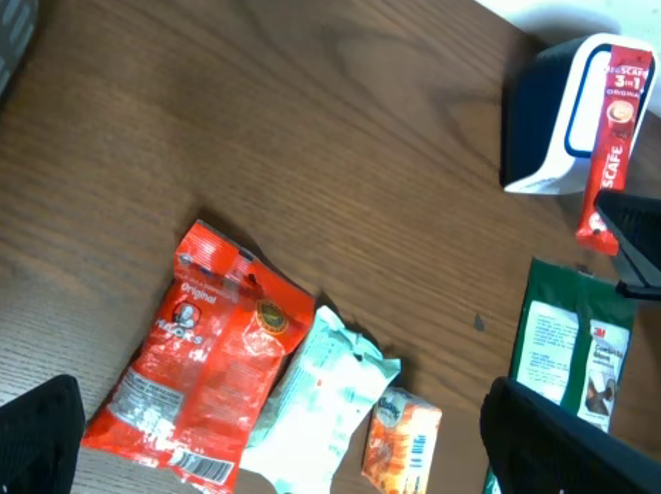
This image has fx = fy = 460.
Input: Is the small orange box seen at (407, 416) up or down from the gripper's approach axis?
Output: down
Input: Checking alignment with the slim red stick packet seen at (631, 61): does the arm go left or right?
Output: right
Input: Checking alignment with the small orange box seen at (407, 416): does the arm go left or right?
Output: right
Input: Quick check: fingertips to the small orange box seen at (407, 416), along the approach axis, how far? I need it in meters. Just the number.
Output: 0.173
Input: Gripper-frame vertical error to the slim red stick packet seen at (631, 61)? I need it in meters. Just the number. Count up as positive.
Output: 0.041
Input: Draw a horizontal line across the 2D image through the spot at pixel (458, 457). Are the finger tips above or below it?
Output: above
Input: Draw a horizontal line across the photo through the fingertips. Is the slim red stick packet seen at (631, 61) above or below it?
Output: above
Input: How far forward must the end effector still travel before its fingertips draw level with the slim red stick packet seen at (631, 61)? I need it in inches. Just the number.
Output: 12.0
